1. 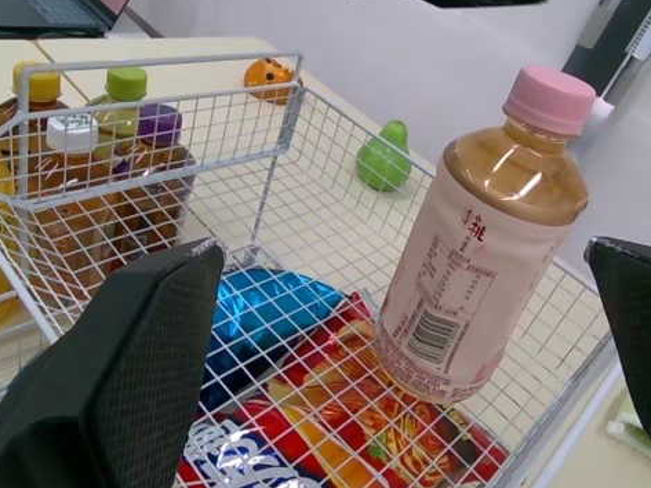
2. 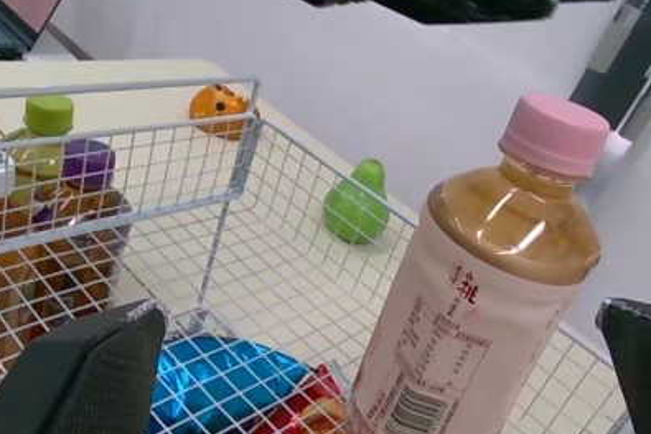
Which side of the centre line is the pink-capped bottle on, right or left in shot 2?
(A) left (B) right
(B) right

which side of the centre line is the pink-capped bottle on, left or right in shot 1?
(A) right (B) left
(A) right

